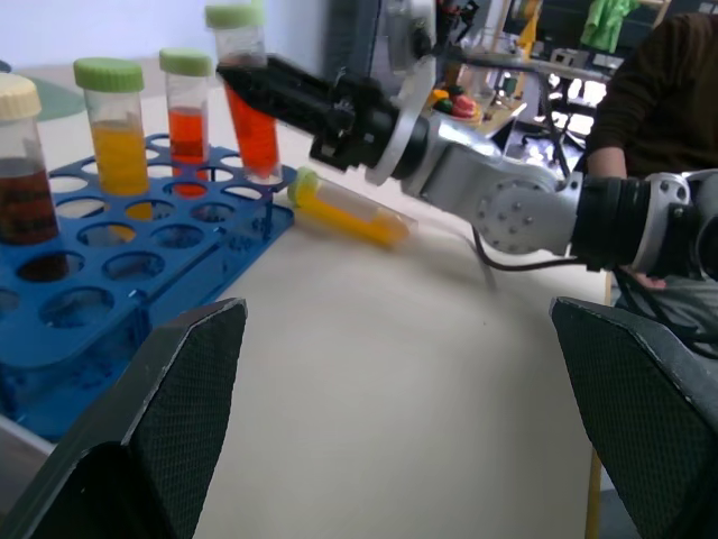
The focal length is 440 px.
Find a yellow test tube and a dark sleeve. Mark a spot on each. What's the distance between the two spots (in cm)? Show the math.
Yellow test tube: at (349, 215), depth ~ 37.5 cm
Dark sleeve: at (662, 101), depth ~ 99.3 cm
Offset in the image plane ~ 77.7 cm
Depth offset = 99.3 - 37.5 = 61.8 cm
Straight-line distance = sqrt(offset in the image plane**2 + depth offset**2) = sqrt(77.7**2 + 61.8**2) = 99.3 cm
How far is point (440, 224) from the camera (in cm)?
42.1
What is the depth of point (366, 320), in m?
0.29
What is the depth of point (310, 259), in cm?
33.8
